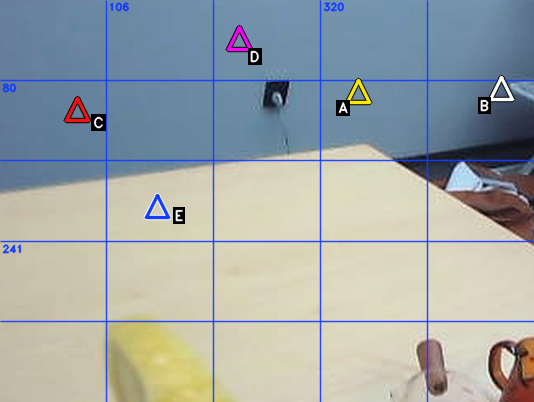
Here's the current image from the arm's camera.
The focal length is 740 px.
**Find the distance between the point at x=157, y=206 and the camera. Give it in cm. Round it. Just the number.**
73

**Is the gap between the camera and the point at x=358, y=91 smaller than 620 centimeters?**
yes

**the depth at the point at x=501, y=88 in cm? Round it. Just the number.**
309

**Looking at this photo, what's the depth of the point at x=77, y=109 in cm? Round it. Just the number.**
195

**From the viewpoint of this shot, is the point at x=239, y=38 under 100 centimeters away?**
no

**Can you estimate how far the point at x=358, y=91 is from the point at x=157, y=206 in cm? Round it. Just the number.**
192

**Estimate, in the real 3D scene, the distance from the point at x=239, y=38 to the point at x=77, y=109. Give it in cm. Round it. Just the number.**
50

